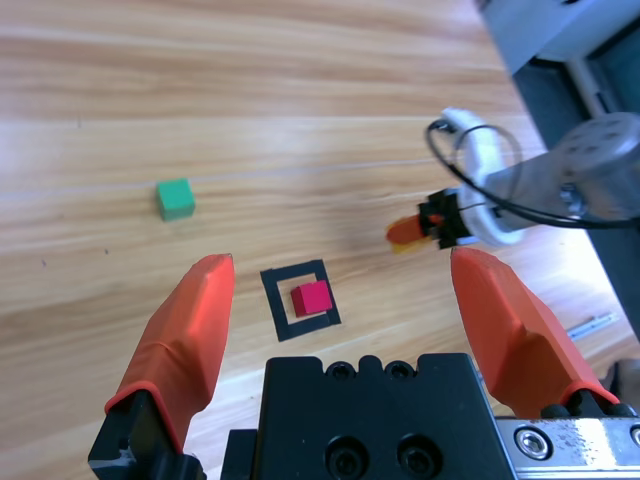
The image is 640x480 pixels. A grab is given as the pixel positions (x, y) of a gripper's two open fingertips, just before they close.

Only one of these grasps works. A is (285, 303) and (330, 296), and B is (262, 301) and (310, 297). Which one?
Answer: A

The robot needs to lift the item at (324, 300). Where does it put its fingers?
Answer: [[302, 275], [321, 326]]

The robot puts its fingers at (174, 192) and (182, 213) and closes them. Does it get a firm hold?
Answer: No

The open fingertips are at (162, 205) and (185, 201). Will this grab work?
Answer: No

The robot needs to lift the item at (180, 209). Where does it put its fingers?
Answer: [[150, 208], [196, 199]]

